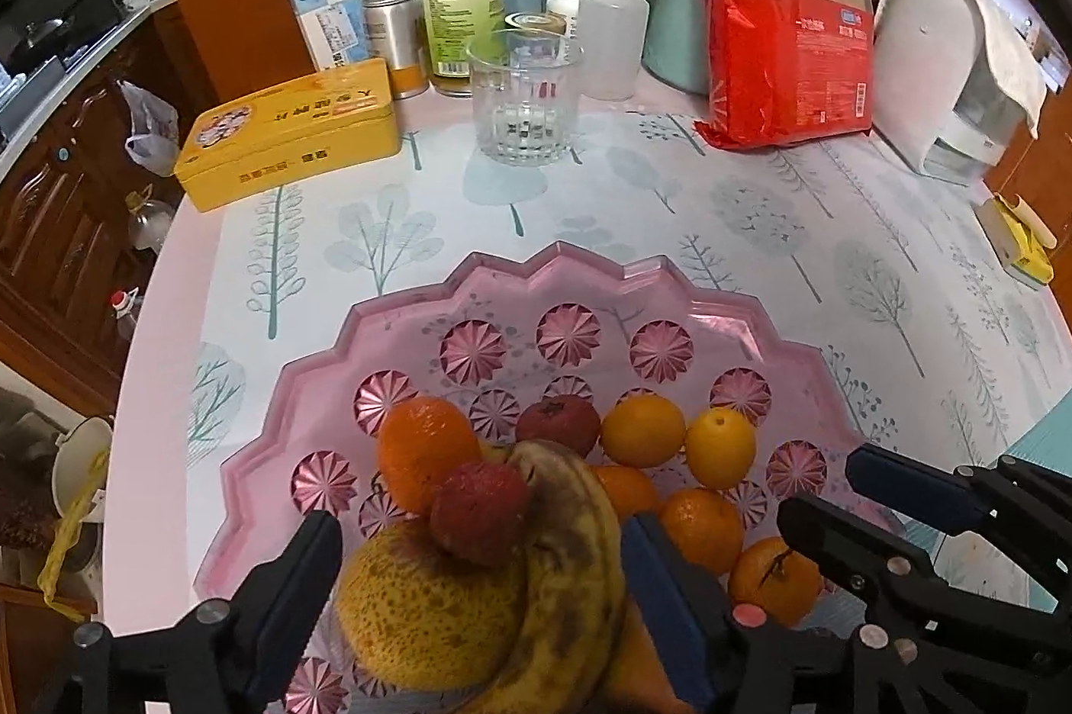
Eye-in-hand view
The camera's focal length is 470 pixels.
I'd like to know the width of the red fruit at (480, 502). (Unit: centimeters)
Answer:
2.8 cm.
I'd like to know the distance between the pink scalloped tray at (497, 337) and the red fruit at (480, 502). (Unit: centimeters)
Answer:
8.9 cm.
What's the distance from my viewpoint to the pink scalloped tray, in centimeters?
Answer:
20.5 cm.
